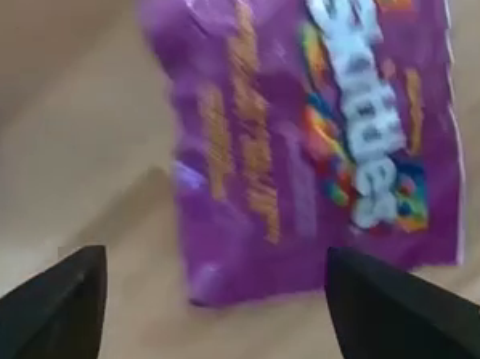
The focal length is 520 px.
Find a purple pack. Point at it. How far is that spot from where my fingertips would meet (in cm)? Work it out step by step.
Where the fingertips would meet: at (225, 271), depth ≈ 11.0 cm
Purple pack: at (318, 201), depth ≈ 13.8 cm
Ahead = object depth − fingertip depth = 13.8 − 11.0 = 2.8 cm
Right of the fingertips ≈ 2.7 cm
Down from the fingertips ≈ -1.4 cm
Straight-line distance = √(ahead² + right² + down²) = √(2.8² + 2.7² + (-1.4)²) = 4.1 cm
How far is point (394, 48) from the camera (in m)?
0.128
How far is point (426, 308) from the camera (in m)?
0.076
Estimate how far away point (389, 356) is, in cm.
8.1
